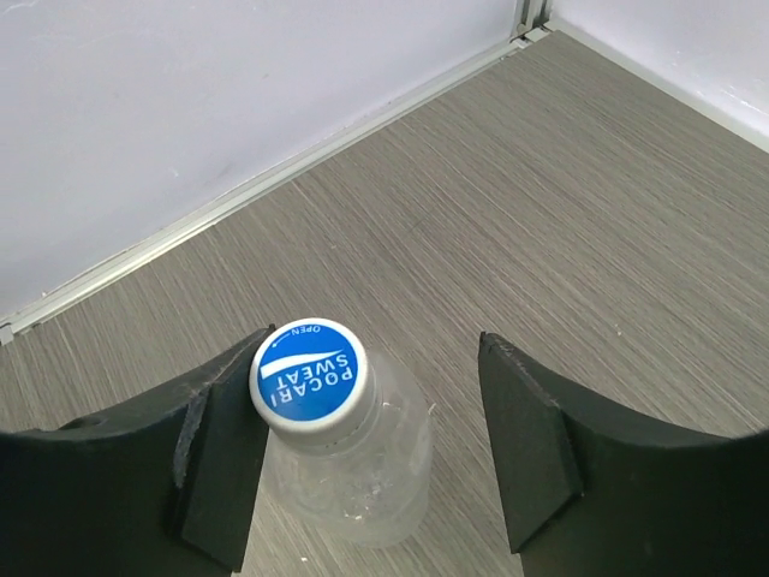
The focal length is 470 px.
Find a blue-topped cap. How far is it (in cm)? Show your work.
Position in the image: (308, 384)
Endpoints: (310, 319), (310, 442)
Size in pixels = 442 - 319 = 123 px
True size ≈ 3.1 cm
Distance from the camera = focal length * true size / size in pixels = 470 * 3.1 / 123 = 11.8 cm
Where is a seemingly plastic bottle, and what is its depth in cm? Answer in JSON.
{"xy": [349, 457], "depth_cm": 12.8}
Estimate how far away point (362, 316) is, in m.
0.355
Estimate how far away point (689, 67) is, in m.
0.448
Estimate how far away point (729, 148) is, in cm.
40.5
